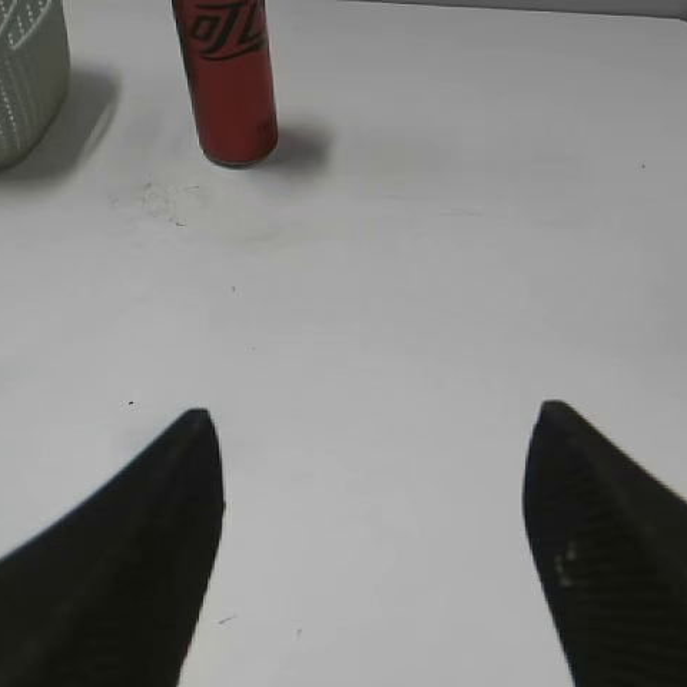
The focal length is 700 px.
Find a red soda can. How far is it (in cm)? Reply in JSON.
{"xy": [221, 35], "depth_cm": 39.9}
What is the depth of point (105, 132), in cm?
50.6
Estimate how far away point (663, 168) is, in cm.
48.7
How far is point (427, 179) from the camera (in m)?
0.477
